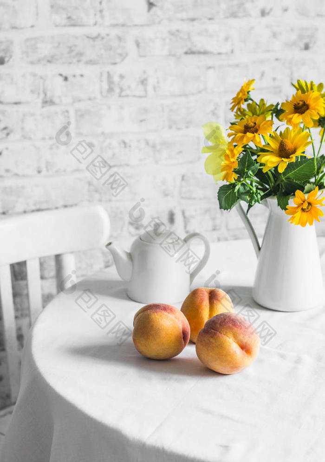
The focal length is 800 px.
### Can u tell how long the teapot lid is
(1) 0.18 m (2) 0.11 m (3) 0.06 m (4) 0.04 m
3

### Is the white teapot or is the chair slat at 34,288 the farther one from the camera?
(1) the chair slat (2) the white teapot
1

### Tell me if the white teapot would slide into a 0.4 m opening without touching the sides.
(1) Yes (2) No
1

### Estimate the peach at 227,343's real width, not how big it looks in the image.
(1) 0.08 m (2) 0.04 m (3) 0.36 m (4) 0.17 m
1

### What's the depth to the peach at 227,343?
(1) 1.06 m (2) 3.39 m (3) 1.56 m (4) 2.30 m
1

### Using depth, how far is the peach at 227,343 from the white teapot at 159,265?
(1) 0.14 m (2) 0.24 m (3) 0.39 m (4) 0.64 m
2

